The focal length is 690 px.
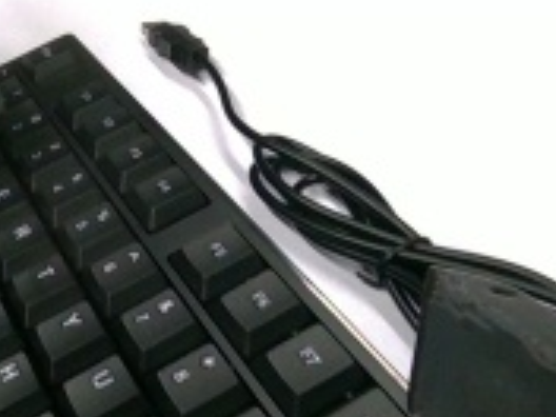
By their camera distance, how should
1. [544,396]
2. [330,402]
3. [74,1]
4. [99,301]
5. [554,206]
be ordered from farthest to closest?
[74,1] > [554,206] > [99,301] > [330,402] > [544,396]

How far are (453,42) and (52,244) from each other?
164 mm

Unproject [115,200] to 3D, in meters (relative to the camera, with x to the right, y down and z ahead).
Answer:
(-0.046, -0.002, 0.192)

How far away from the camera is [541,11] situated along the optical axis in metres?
0.277

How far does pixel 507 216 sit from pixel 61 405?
0.130m

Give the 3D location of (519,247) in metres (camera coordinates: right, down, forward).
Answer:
(0.061, 0.011, 0.197)

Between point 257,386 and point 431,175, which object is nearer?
point 257,386

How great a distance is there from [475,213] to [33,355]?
12.6cm

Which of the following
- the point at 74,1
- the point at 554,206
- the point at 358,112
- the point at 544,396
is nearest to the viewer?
the point at 544,396

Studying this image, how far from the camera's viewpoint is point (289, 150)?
0.696 ft

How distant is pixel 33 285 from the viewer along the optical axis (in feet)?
0.549

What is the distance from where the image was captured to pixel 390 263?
18.1 centimetres

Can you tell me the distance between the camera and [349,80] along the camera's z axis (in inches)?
10.10

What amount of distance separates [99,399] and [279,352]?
0.132ft

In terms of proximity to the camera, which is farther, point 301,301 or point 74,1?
point 74,1

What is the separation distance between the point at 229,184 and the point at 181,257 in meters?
0.054

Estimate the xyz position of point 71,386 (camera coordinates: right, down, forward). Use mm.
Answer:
(-46, 40, 146)

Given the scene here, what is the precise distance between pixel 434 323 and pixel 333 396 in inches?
2.16

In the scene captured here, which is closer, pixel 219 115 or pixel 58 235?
pixel 58 235

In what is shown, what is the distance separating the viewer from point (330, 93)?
0.825 feet

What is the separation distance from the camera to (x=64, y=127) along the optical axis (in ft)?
0.721

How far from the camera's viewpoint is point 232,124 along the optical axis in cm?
22.6

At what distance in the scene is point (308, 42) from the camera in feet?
0.904
